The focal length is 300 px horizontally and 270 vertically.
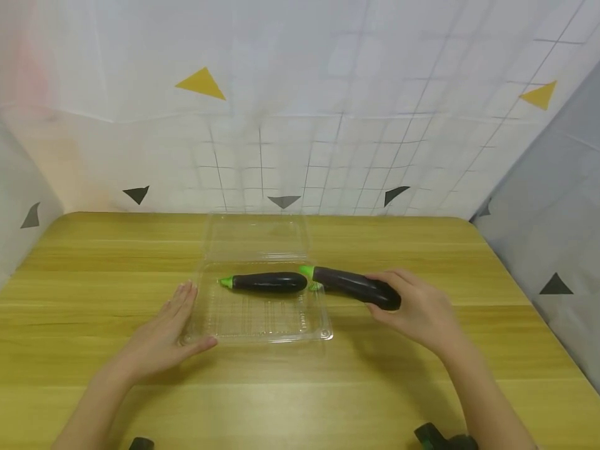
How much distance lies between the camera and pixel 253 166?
60.1 centimetres

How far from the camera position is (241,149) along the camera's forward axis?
564mm

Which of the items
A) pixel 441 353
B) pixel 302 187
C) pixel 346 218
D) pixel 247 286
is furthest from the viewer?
pixel 346 218

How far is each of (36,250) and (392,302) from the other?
2.277ft

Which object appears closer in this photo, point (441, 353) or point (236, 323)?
point (441, 353)

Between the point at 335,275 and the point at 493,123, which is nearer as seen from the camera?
the point at 335,275

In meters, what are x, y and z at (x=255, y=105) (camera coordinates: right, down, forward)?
(-0.075, -0.221, 0.493)

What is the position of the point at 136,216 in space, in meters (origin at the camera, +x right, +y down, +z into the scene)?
(-0.391, -0.022, 0.683)

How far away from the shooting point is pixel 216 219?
2.301 ft

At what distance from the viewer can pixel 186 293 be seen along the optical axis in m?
0.47

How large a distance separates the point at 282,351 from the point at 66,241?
0.52 metres

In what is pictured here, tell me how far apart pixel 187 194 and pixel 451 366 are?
0.59 m

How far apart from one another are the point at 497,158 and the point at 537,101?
12.9 centimetres

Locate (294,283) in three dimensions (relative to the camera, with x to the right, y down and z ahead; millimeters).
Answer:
(-10, 127, 582)

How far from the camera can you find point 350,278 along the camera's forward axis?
0.45m

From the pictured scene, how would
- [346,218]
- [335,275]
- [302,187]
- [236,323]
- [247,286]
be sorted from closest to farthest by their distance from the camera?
[335,275] < [236,323] < [247,286] < [302,187] < [346,218]

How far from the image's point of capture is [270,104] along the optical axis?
0.50 meters

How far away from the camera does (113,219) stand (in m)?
0.66

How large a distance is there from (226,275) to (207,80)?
37.7cm

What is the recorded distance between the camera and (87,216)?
26.00 inches

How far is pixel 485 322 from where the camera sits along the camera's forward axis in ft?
1.83

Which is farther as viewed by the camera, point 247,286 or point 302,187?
point 302,187

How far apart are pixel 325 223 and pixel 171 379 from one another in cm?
45.9
